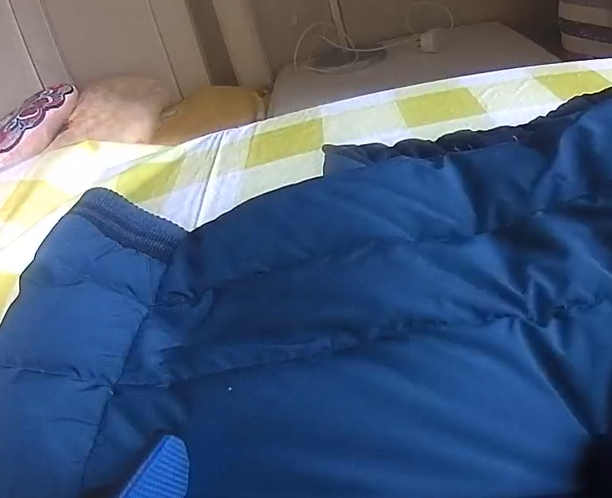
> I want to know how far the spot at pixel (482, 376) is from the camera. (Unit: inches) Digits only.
4.3
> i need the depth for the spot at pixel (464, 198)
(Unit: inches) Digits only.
6.6
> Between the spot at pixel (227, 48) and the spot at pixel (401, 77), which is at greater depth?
spot at pixel (227, 48)
